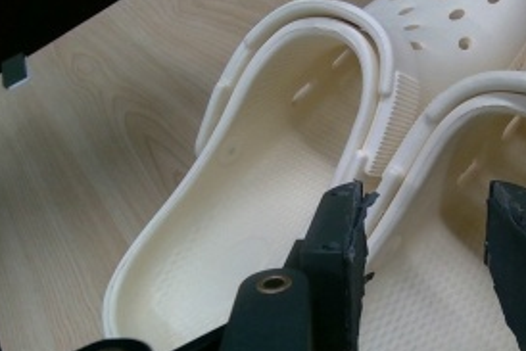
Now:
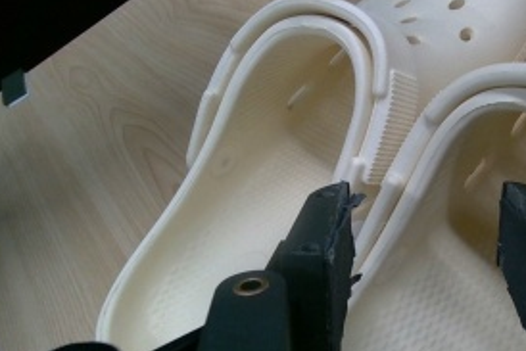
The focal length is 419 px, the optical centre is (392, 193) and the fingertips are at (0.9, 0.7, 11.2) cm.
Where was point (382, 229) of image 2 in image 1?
[382, 216]
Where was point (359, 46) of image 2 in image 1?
[368, 49]
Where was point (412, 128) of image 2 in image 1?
[413, 126]
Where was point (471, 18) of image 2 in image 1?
[469, 28]
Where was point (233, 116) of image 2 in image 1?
[242, 108]
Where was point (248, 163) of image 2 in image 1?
[253, 154]
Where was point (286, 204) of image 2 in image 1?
[288, 193]
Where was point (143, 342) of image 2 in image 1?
[146, 318]
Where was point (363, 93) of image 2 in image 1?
[370, 91]
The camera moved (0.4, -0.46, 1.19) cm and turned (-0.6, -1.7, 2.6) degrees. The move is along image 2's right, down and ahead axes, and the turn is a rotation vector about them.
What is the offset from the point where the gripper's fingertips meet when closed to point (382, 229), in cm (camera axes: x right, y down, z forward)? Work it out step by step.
Same point in image 1: (382, 216)
Lens distortion: small
Without the rotation = (382, 216) rotated by (0.6, 1.7, -2.6) degrees = (395, 212)
Parallax in y = 212 - 229 = -17 px
Pixels from centre = 212 - 193 = 19 px
Depth = (focal length * move down - pixels from centre * move ahead) / parallax = (419 * (-0.46) - 19 * 1.19) / (-17) = (-192.74 - 22.61) / (-17) = -215.35 / (-17) = 12.7 cm
Right of the camera = (x - centre x) * depth / focal length = (382 - 392) * 12.7 / 419 = -0.3 cm
Down from the camera = (y - centre y) * depth / focal length = (229 - 193) * 12.7 / 419 = 1.1 cm
Offset = (right, down, depth) - fingertips = (-0.3, 1.1, 12.7) - (0.9, 0.7, 11.2) = (-1.2, 0.4, 1.5) cm
Between the fingers? maybe
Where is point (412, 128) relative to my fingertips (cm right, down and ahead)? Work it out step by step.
Same point in image 1: (413, 126)
Lens distortion: small
Without the rotation = (413, 126) rotated by (0.6, 1.7, -2.6) degrees = (422, 120)
Parallax in x = 422 - 412 = 10 px
Pixels from centre = 422 - 392 = 30 px
Depth = (focal length * move right - pixels from centre * move ahead) / parallax = (419 * 0.4 - 30 * 1.19) / 10 = (167.6 - 35.7) / 10 = 131.9 / 10 = 13.2 cm
Right of the camera = (x - centre x) * depth / focal length = (412 - 392) * 13.2 / 419 = 0.6 cm
Down from the camera = (y - centre y) * depth / focal length = (128 - 193) * 13.2 / 419 = -2.0 cm
Offset = (right, down, depth) - fingertips = (0.6, -2.0, 13.2) - (0.9, 0.7, 11.2) = (-0.3, -2.7, 2.0) cm
Between the fingers? no
